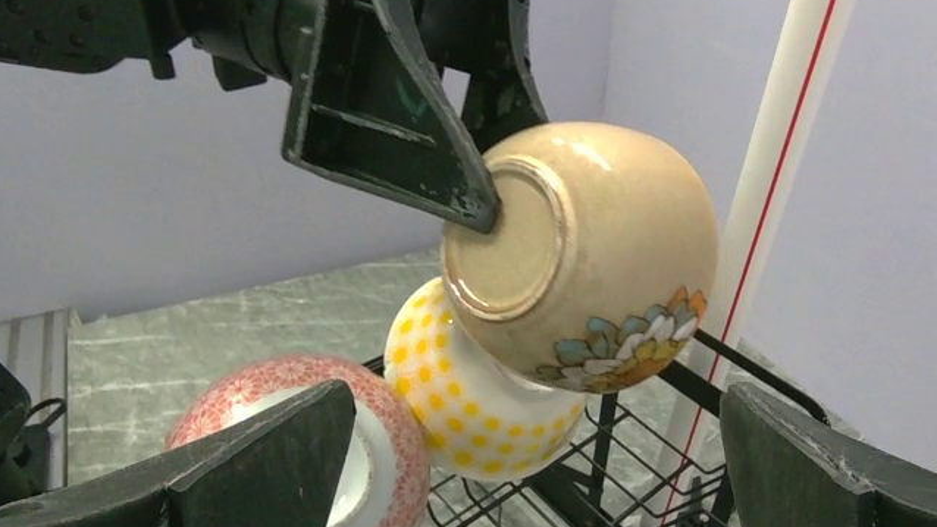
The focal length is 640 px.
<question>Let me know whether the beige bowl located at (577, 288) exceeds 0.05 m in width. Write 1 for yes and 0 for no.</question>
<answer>1</answer>
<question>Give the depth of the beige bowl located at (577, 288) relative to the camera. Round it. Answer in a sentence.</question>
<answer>That's 0.22 m.</answer>
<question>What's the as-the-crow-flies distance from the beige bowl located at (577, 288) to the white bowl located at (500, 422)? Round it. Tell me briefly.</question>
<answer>About 0.12 m apart.</answer>
